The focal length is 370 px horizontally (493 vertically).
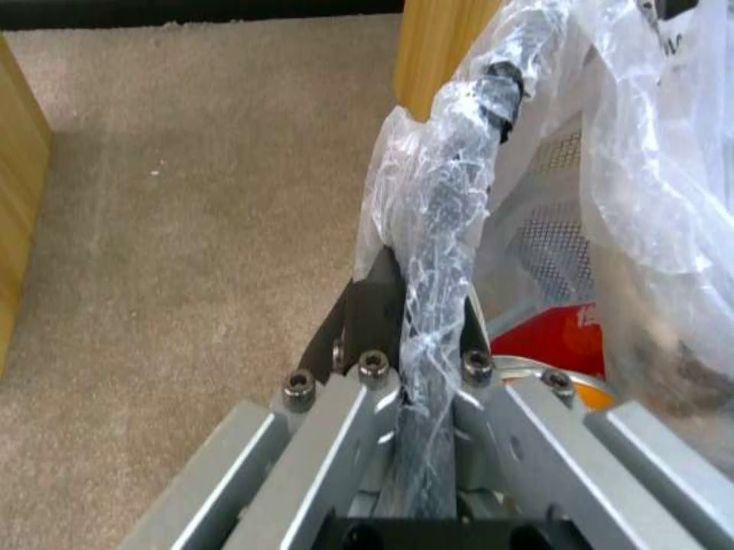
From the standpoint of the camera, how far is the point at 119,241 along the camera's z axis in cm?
54.3

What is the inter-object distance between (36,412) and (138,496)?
14.8cm

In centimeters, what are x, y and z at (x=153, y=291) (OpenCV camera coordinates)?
(-29.3, 1.6, 51.2)

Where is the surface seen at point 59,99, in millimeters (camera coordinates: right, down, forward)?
(-553, -239, 666)

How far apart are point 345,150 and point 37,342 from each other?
0.504m

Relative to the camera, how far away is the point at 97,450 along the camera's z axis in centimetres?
41.2

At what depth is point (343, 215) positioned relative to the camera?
0.622 metres

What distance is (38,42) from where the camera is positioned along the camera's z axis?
2.398 feet

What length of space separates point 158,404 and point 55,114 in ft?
1.601

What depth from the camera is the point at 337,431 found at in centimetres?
8.0

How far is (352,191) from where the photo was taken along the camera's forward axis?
0.649 meters

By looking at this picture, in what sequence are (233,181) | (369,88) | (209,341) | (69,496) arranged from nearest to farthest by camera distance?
1. (69,496)
2. (209,341)
3. (233,181)
4. (369,88)

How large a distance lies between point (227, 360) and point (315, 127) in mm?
387

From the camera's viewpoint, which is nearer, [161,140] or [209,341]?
[209,341]

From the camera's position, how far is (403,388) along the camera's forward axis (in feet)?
0.330

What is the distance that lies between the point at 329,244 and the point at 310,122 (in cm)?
23.1

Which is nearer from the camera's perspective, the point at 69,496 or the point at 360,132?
the point at 69,496

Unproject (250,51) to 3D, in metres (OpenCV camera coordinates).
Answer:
(-0.250, -0.367, 0.806)

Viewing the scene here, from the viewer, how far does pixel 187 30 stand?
81.4 centimetres

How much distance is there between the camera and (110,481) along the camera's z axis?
1.312 feet

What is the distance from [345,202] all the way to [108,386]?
38.7cm

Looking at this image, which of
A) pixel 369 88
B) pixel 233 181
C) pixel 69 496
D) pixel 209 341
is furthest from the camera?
pixel 369 88

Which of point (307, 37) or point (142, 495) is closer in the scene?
point (142, 495)
